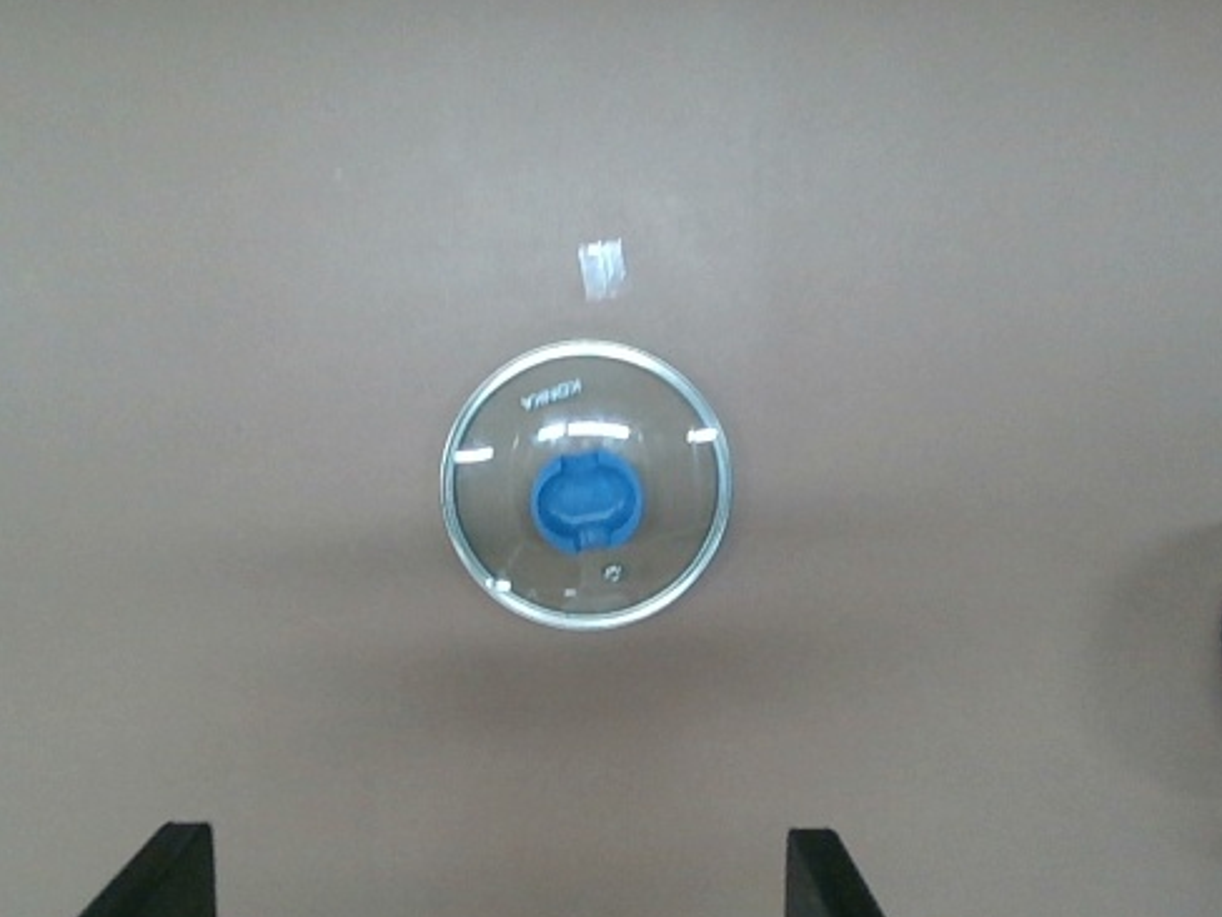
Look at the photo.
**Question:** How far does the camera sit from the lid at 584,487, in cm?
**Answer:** 54.4

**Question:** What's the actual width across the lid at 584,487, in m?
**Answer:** 0.173

